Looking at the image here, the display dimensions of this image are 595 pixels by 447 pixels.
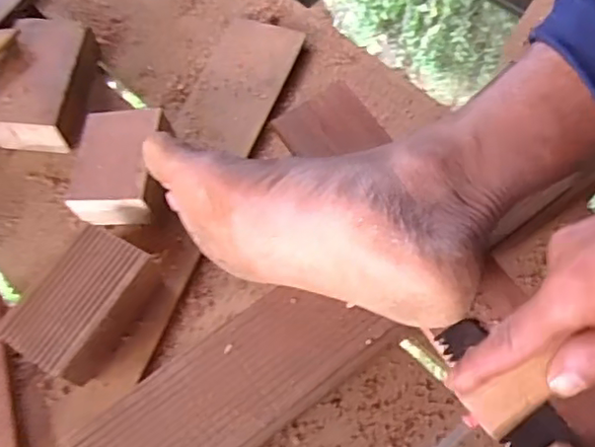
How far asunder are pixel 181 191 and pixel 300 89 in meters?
0.238

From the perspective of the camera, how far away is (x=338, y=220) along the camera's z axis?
0.363m

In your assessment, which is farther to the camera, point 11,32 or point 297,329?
point 11,32

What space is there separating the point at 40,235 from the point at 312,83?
0.280 meters

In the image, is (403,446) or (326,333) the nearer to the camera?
(326,333)

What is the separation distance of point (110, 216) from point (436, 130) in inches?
10.99

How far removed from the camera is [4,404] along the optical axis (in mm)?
457

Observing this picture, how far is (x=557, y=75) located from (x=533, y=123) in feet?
0.121

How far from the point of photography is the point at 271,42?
1.992ft

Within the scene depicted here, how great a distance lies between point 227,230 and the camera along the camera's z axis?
15.40 inches

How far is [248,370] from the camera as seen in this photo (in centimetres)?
39.5

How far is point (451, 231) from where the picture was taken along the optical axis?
0.356 metres

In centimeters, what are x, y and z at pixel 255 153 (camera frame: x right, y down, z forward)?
(-3.8, -6.3, 56.3)

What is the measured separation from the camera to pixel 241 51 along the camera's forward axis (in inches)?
23.72

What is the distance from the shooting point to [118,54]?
610 mm

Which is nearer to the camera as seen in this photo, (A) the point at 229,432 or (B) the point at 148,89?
(A) the point at 229,432

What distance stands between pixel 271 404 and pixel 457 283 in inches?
5.45

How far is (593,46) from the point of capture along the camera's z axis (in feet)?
1.225

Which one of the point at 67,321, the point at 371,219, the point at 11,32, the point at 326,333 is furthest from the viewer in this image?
the point at 11,32

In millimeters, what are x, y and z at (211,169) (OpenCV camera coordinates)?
(-53, -33, 383)

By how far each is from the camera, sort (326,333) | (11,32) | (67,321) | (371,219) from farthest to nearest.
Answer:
(11,32) → (67,321) → (326,333) → (371,219)

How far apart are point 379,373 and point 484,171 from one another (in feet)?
0.610

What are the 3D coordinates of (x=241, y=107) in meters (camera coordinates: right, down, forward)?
(-0.052, -0.107, 0.574)
